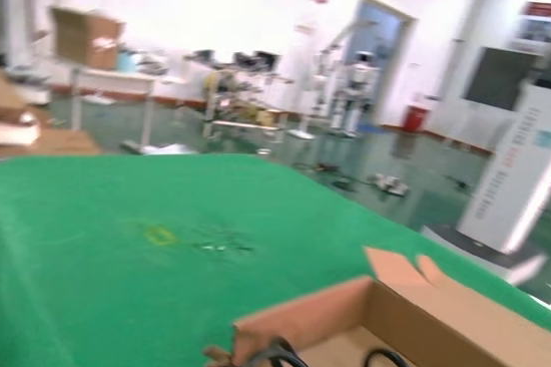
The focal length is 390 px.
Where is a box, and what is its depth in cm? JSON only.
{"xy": [87, 36], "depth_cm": 277.9}
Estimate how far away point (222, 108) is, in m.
4.925
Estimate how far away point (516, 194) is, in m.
2.097
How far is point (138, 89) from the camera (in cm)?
487.5
